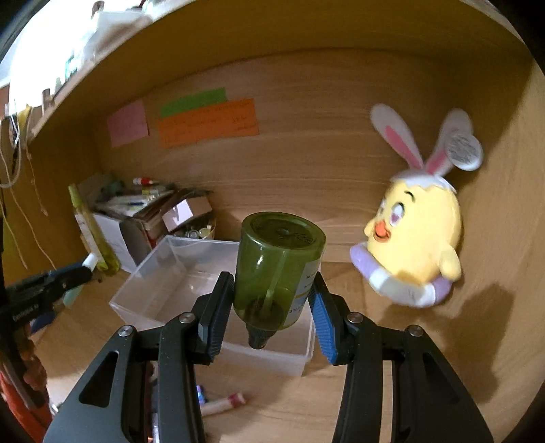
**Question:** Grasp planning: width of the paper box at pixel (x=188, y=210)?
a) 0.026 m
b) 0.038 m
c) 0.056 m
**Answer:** b

